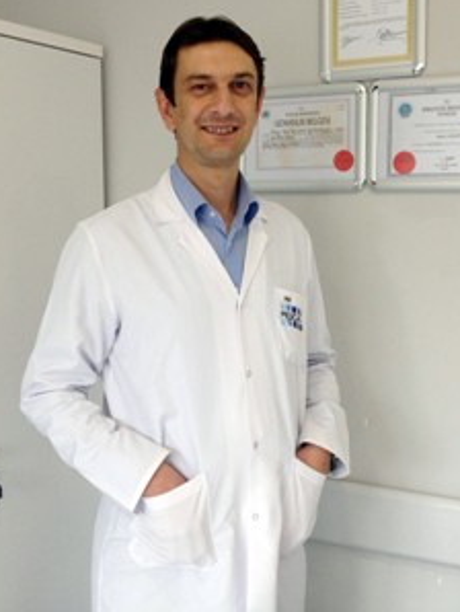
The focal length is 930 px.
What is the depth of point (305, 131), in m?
2.134
